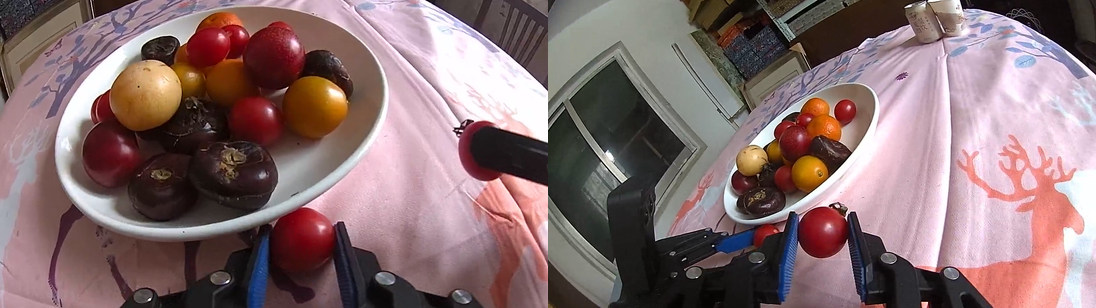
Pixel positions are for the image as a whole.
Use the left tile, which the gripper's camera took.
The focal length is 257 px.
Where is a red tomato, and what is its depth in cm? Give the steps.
Location: (302, 238)
Endpoints: (271, 241), (334, 241)
Size in the image = 334 - 271 = 63 px
Actual size ~ 2.8 cm
Distance = focal length * actual size / size in the image = 257 * 2.8 / 63 = 11.4 cm
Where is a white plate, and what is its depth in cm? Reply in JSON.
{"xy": [359, 147], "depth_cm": 12.4}
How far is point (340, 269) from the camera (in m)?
0.096
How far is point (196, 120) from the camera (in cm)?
13.3
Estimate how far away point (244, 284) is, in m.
0.077
